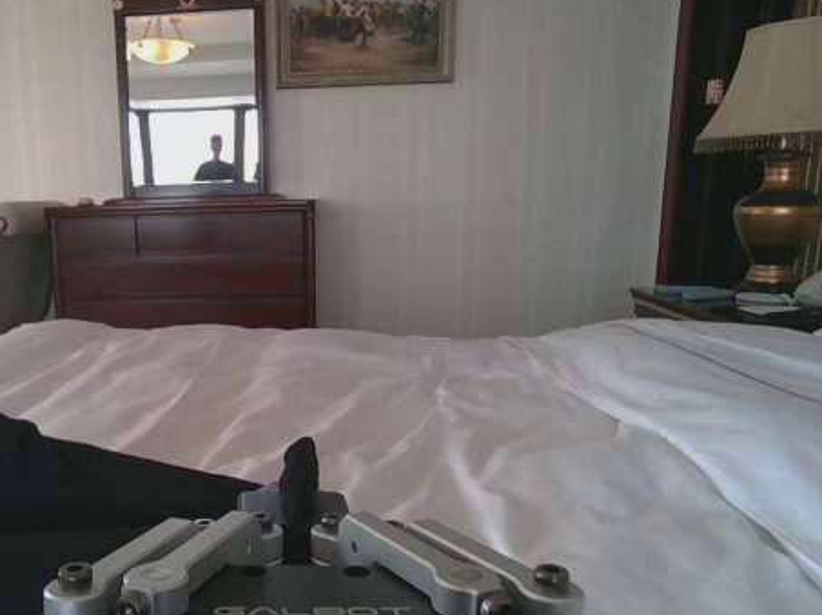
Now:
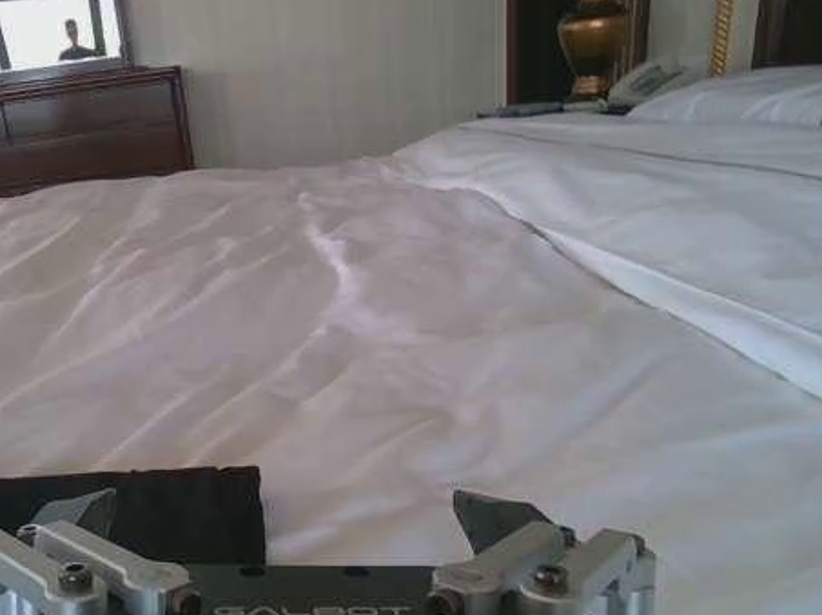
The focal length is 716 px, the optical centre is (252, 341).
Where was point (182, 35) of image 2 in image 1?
[321, 168]
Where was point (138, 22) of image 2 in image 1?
[279, 152]
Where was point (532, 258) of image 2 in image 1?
[781, 601]
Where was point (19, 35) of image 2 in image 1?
[164, 145]
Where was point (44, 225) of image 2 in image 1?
[151, 389]
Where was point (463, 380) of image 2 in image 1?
out of view
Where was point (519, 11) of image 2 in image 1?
[680, 179]
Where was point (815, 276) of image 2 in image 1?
out of view
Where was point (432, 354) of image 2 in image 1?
out of view
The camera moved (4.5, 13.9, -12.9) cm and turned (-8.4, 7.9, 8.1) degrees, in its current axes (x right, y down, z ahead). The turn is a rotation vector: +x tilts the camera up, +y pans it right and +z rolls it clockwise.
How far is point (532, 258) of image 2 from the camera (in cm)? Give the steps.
In image 1: (781, 601)
Lens distortion: small
Corrected for the turn = (781, 601) rotated by (8.4, -7.9, -8.1) degrees = (648, 410)
Disparity in y = 410 - 258 = 152 px
Pixels from centre = 410 - 341 = 69 px
Depth = (focal length × move down - pixels from centre × move ahead) / disparity = (716 × 13.9 - 69 × (-12.9)) / 152 = (9952.4 - (-890.1)) / 152 = 10842.5 / 152 = 71.3 cm
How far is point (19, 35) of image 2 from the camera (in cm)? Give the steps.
In image 1: (164, 145)
Lens distortion: small
Corrected for the turn = (164, 145) rotated by (8.4, -7.9, -8.1) degrees = (17, 42)
Disparity in y = 42 - 35 = 7 px, too small to triangulate
Estimated depth ≈ 327.0 cm
